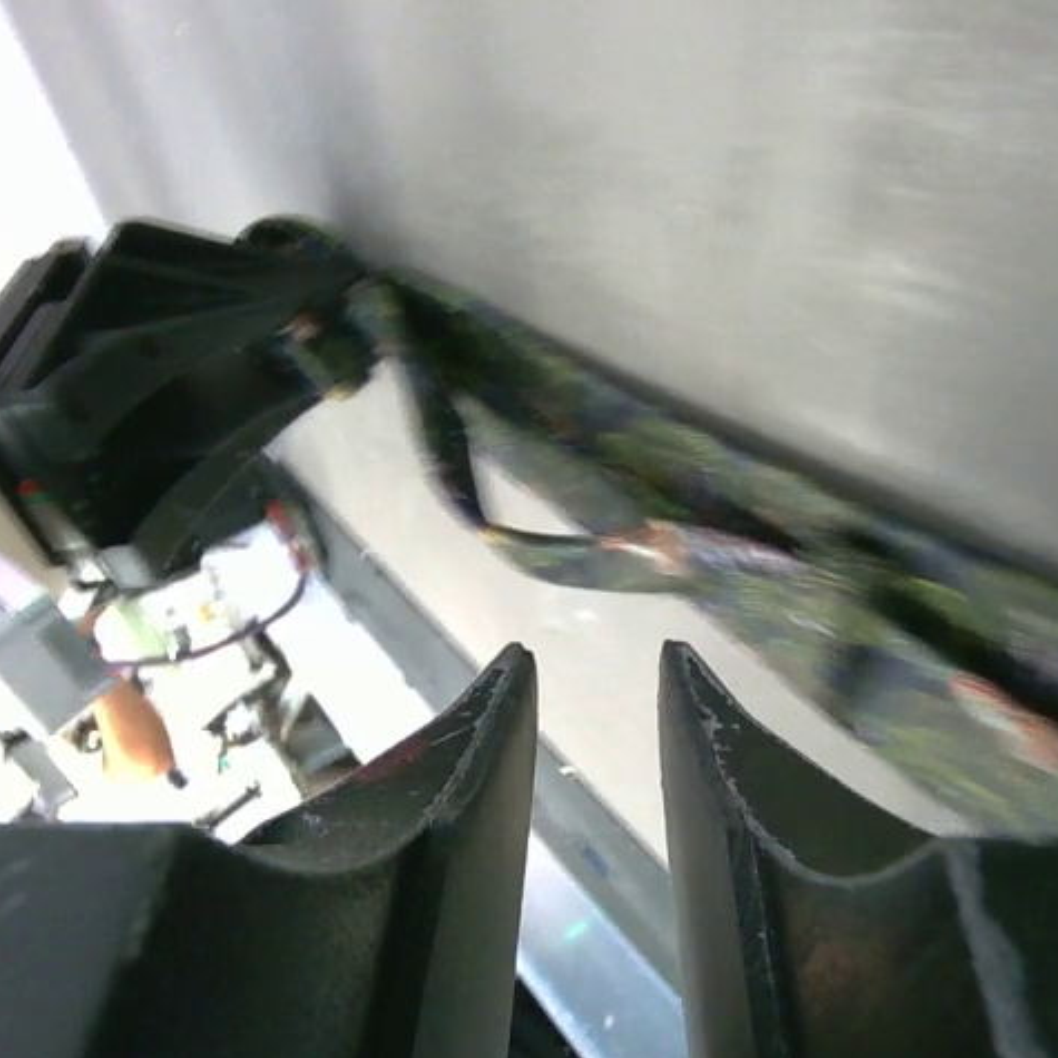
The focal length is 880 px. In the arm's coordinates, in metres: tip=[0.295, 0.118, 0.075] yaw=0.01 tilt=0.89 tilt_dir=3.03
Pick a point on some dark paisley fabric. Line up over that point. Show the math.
Dark paisley fabric: pixel (1047, 718)
Spot straight below the gripper: (820, 516)
Gap right in the image ~ 0.054 m
Gap up in the image ~ -0.013 m
Image right, in the arm's axes = (cos(yaw), sin(yaw)) = (cos(0.01), sin(0.01)) = (1.000, 0.010)
Image up, in the arm's axes = (-sin(yaw), cos(yaw)) = (-0.010, 1.000)
Move = gap right * image right + gap up * image up = 0.054 * (1.000, 0.010) + (-0.013) * (-0.010, 1.000) = (0.054, -0.012) m
Goal = tip + move = (0.295, 0.118) + (0.054, -0.012) = (0.349, 0.106) m
Length of the move = sqrt(0.054**2 + (-0.012)**2) = 0.055 m
Lined up already (within 0.02 m)? 0.055 >= 0.02, so no
